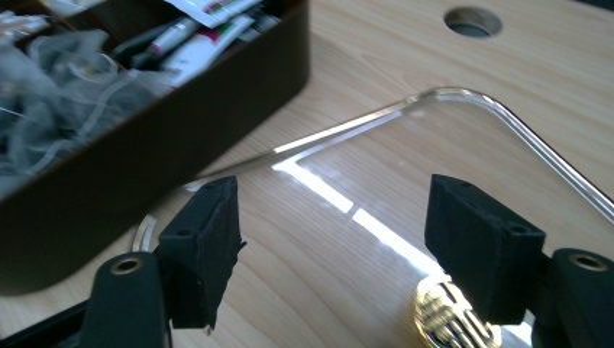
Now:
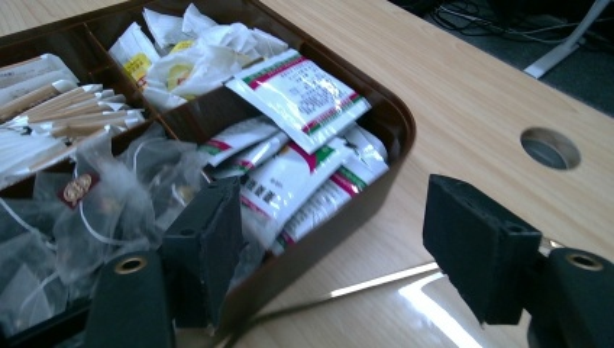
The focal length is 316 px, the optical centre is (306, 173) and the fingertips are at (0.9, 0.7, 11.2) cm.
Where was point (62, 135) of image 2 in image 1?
out of view
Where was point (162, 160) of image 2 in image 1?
[63, 49]
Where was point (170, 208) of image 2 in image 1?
[70, 81]
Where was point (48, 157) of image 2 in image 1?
out of view
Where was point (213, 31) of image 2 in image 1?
out of view
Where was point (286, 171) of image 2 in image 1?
[192, 51]
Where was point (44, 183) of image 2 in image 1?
out of view
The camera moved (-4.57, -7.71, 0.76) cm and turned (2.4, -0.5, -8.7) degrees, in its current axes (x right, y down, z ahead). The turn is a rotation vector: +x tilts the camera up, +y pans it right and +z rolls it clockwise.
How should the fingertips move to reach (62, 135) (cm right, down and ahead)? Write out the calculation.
In image 1: out of view, so can't triangulate
Estimated depth ≈ 19.0 cm
Right of the camera = (x - centre x) × depth / focal length = (62 - 306) × 19.0 / 316 = -14.7 cm
Down from the camera = (y - centre y) × depth / focal length = (135 - 173) × 19.0 / 316 = -2.3 cm
Offset = (right, down, depth) - fingertips = (-14.7, -2.3, 19.0) - (0.9, 0.7, 11.2) = (-15.6, -3.0, 7.8) cm
Between the fingers? no
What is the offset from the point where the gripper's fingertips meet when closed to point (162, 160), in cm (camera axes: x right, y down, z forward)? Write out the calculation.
In image 1: (63, 49)
Lens distortion: small
Without the rotation = (63, 49) rotated by (-2.4, 0.5, 8.7) degrees = (92, 31)
Disparity in y = 31 - 160 = -129 px
Pixels from centre = 31 - 173 = -142 px
Depth = (focal length × move down - pixels from centre × move ahead) / disparity = (316 × (-7.71) - (-142) × 0.76) / (-129) = (-2436.36 - (-107.92)) / (-129) = -2328.44 / (-129) = 18.0 cm
Right of the camera = (x - centre x) × depth / focal length = (162 - 306) × 18.0 / 316 = -8.2 cm
Down from the camera = (y - centre y) × depth / focal length = (160 - 173) × 18.0 / 316 = -0.7 cm
Offset = (right, down, depth) - fingertips = (-8.2, -0.7, 18.0) - (0.9, 0.7, 11.2) = (-9.1, -1.4, 6.8) cm
Between the fingers? no
